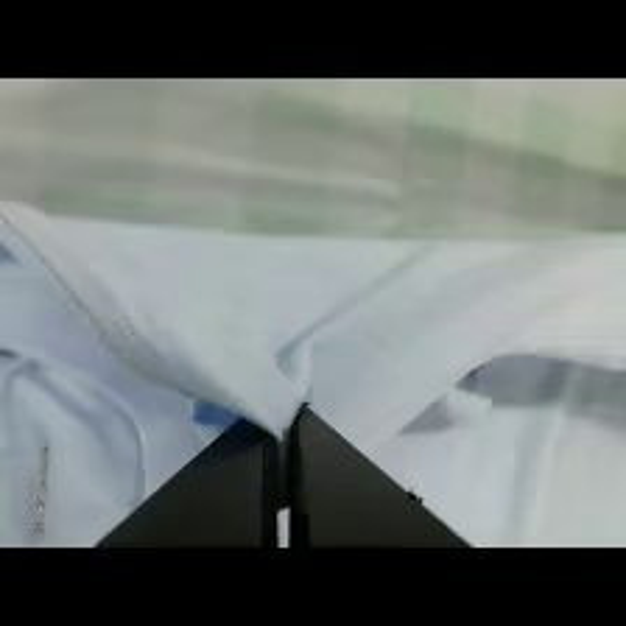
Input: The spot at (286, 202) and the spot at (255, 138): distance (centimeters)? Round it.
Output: 3 cm
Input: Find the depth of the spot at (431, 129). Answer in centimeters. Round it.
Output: 31 cm
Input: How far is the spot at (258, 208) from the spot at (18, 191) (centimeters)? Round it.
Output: 9 cm
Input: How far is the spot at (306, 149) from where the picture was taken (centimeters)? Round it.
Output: 28 cm
